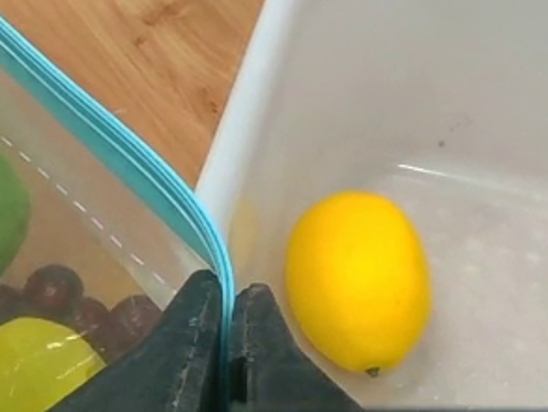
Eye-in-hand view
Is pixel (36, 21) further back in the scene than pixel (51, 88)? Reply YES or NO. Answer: YES
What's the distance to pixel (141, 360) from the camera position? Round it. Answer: 4in
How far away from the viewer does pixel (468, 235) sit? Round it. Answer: 17in
